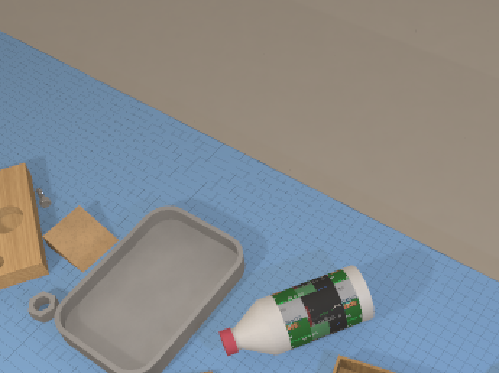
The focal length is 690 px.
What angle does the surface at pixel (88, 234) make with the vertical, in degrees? 72°.
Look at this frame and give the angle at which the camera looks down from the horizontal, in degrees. 49°.
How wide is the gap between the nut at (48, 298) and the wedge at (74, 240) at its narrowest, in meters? 0.05 m.
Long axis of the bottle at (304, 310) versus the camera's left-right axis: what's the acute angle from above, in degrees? 20°.
